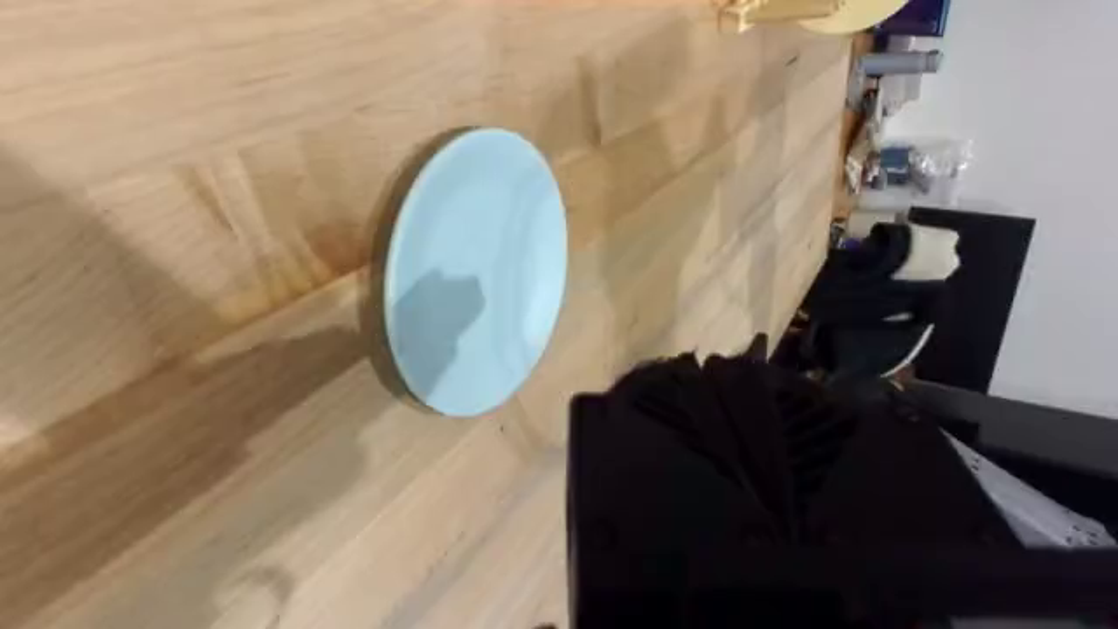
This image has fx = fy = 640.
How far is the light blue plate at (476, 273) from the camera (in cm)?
25.3
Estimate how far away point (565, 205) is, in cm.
31.1
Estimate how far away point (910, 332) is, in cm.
177.0
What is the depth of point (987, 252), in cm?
215.5
